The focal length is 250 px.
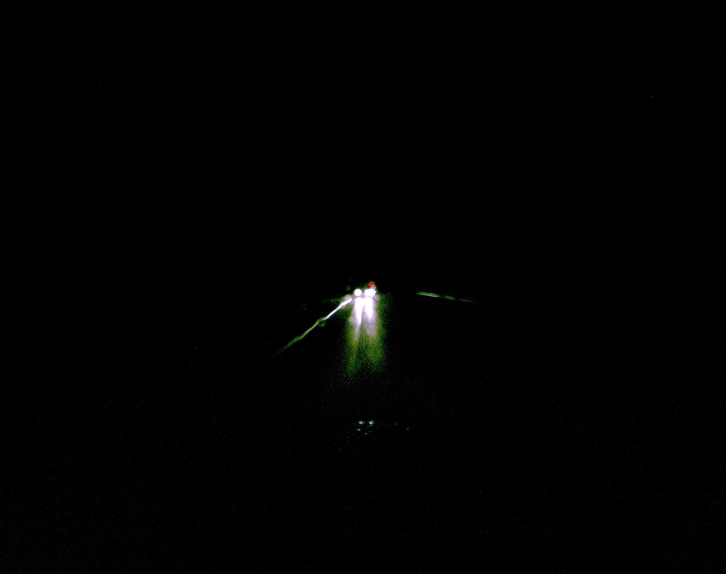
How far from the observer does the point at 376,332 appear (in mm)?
9458

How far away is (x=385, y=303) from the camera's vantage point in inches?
943

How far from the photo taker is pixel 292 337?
801 cm

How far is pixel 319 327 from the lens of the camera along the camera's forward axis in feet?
37.8

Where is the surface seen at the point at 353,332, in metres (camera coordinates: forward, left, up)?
(9.50, 0.42, -1.59)

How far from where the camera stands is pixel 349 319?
45.1 feet

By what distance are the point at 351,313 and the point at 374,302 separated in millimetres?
9238

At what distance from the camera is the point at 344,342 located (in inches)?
306

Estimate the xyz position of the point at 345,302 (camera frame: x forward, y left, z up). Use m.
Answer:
(26.74, 1.99, -1.33)

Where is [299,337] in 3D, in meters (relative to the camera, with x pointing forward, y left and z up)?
(8.42, 2.13, -1.57)

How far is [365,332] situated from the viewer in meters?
9.63

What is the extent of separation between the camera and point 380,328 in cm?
1020

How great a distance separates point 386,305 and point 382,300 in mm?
7673

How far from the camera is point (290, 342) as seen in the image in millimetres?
7417
